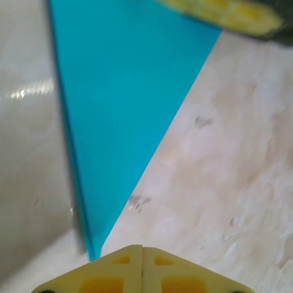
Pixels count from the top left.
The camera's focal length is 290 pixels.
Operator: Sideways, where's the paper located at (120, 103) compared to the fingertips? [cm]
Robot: left: 0.9 cm
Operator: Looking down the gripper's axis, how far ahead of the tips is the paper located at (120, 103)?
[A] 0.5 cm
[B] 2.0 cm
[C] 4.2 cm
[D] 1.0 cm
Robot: C
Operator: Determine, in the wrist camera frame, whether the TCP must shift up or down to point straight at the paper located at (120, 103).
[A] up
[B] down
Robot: A
